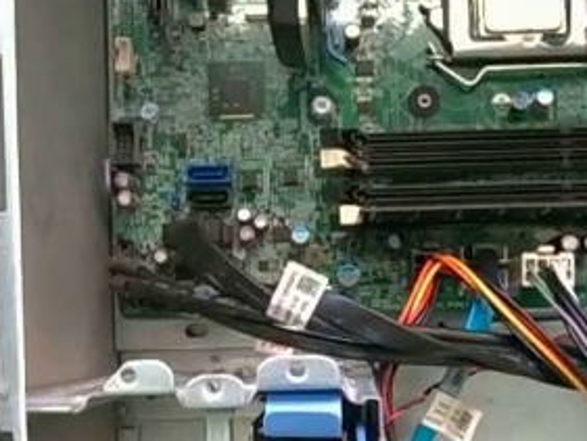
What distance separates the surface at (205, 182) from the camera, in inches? 12.4
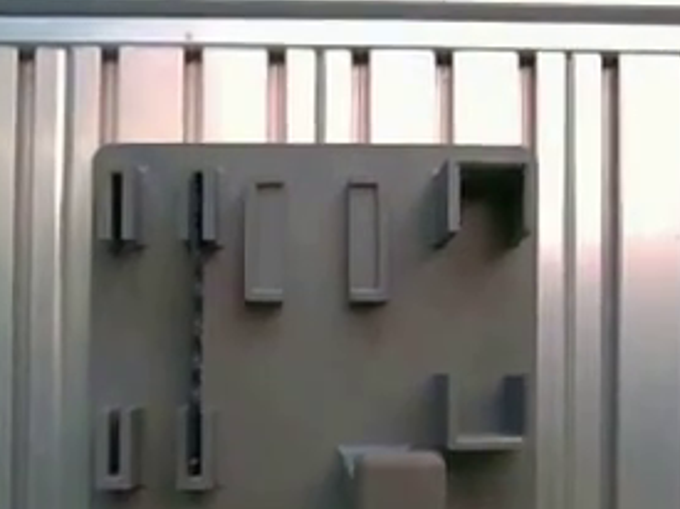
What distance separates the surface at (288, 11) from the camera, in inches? 19.0
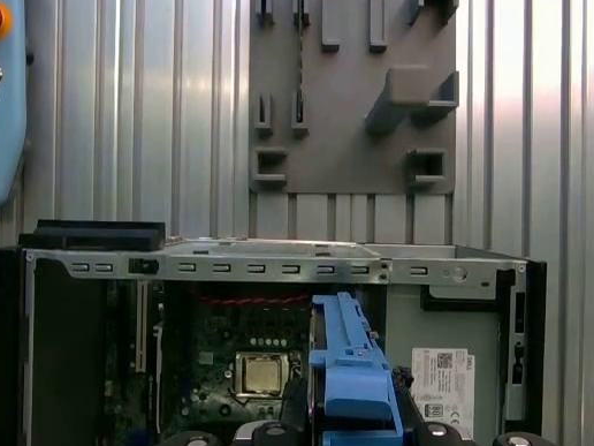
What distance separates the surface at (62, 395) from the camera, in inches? 14.1
